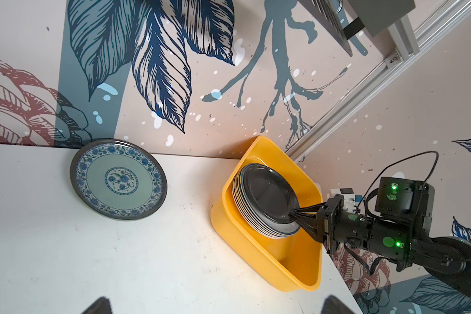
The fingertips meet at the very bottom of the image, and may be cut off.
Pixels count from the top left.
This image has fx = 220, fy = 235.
Say whether the yellow bin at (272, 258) is less than 0.6 metres from the pincer tips. Reply YES or NO.
=> YES
Figure out whether the teal plate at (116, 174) lies left or right of the hand. Tell me briefly.
=> Going by the photo, left.
If the gripper moves 0.12 metres in the direction it points, is it still short of the teal plate, or not? Reply YES or NO.
=> YES
